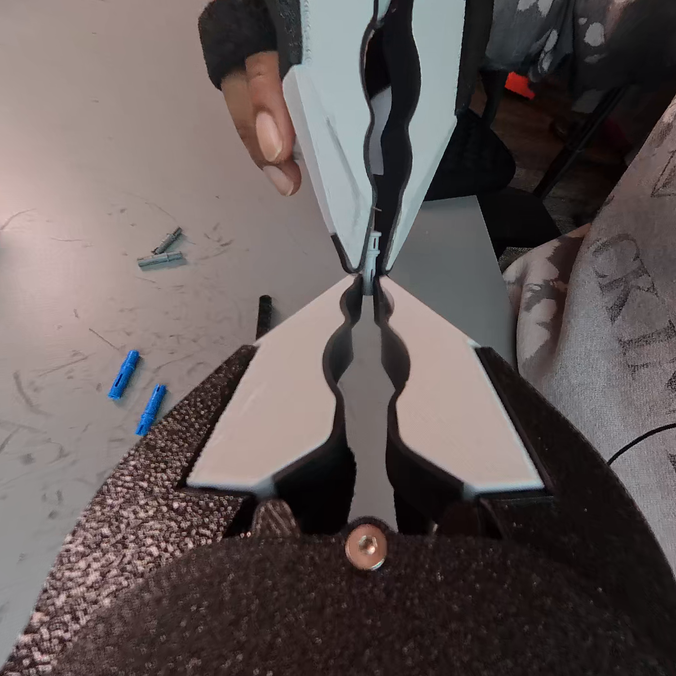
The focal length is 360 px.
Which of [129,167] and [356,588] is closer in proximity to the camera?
[356,588]

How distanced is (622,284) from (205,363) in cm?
23.8

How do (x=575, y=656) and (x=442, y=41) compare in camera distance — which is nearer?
(x=575, y=656)

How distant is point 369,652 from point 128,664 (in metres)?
0.028

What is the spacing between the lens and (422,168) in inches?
4.90

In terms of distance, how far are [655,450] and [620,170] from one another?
7.737 feet

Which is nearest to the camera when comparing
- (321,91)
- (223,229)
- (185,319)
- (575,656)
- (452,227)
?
(575,656)

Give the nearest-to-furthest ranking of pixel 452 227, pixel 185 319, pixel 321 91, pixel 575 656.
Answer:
pixel 575 656 < pixel 321 91 < pixel 185 319 < pixel 452 227

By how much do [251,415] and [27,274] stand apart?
0.658 feet

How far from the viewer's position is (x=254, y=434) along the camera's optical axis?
7.6 cm

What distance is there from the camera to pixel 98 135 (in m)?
0.266

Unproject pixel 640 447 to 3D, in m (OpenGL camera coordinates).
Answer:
(0.148, -0.053, -0.167)

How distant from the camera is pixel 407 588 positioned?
0.049m

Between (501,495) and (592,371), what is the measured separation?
17.3 cm

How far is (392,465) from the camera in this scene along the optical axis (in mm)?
78

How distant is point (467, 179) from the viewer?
0.303 metres

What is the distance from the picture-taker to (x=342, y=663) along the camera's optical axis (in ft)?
0.145

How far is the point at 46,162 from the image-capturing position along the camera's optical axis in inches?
9.68

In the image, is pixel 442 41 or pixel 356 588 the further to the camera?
pixel 442 41

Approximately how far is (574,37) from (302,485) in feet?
1.225

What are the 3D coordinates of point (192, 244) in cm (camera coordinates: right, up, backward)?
(-9.1, 6.1, -23.6)

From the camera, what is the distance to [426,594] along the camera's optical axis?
4.9 centimetres

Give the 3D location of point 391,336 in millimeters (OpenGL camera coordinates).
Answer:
(16, 1, -102)
